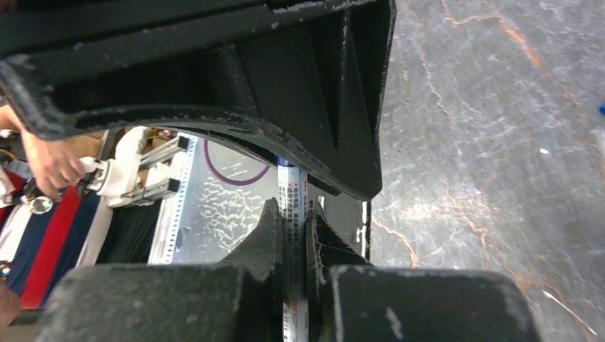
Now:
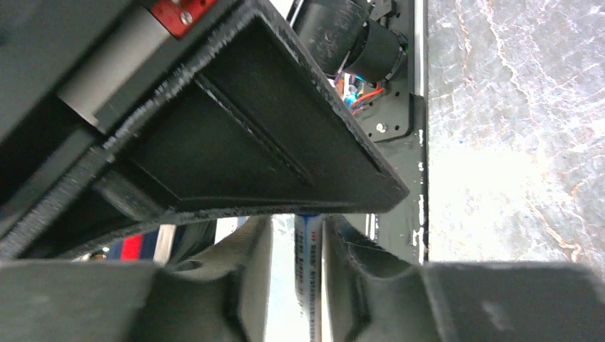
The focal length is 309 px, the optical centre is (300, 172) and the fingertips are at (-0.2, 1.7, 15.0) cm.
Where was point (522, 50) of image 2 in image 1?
[445, 82]
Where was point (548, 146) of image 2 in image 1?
[464, 153]
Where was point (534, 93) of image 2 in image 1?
[453, 113]
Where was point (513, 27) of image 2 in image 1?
[439, 64]
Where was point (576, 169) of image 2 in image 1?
[483, 170]
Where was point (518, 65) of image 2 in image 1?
[442, 92]
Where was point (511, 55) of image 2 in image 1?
[437, 84]
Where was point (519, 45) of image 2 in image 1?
[443, 77]
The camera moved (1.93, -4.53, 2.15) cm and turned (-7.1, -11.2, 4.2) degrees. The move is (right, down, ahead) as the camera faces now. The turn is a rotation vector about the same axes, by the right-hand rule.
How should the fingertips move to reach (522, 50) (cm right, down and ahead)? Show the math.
Match in image 1: (445, 82)
Lens distortion: small
Without the rotation = (445, 82) rotated by (7.1, 11.2, -4.2) degrees = (528, 9)
Disparity in y = 9 - 50 = -41 px
Pixels from centre = 9 - 172 = -163 px
Depth = (focal length * move down - pixels from centre * move ahead) / disparity = (309 * (-4.53) - (-163) * 2.15) / (-41) = (-1399.77 - (-350.45)) / (-41) = -1049.32 / (-41) = 25.6 cm
Right of the camera ≈ 18.6 cm
Down from the camera ≈ -10.2 cm
From the fingertips = (right, down, depth) - fingertips = (18.6, -10.2, 25.6) - (-0.2, 1.7, 15.0) = (18.8, -11.9, 10.6) cm
Between the fingers? no
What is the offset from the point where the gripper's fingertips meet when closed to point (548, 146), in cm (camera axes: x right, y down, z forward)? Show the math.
Match in image 1: (464, 153)
Lens distortion: small
Without the rotation = (464, 153) rotated by (7.1, 11.2, -4.2) degrees = (552, 92)
Disparity in y = 92 - 146 = -54 px
Pixels from centre = 92 - 172 = -80 px
Depth = (focal length * move down - pixels from centre * move ahead) / disparity = (309 * (-4.53) - (-80) * 2.15) / (-54) = (-1399.77 - (-172)) / (-54) = -1227.77 / (-54) = 22.7 cm
Right of the camera ≈ 18.4 cm
Down from the camera ≈ -1.9 cm
From the fingertips = (right, down, depth) - fingertips = (18.4, -1.9, 22.7) - (-0.2, 1.7, 15.0) = (18.6, -3.6, 7.7) cm
Between the fingers? no
